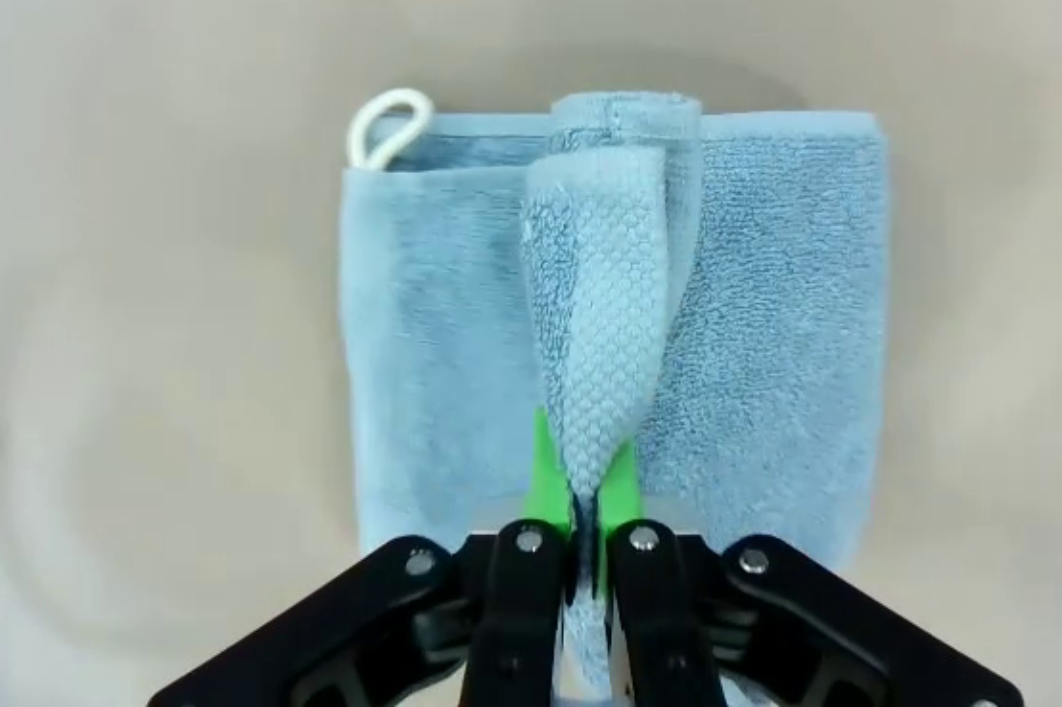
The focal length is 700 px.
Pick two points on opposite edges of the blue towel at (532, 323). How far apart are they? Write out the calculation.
Real span: about 18.0 cm
Edges: (342, 317), (883, 335)
Apparent span = sqrt((883 - 342)^2 + (335 - 317)^2) = 541 px
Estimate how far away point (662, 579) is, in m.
0.09
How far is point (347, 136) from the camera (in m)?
0.23
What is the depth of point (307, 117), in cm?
22.5
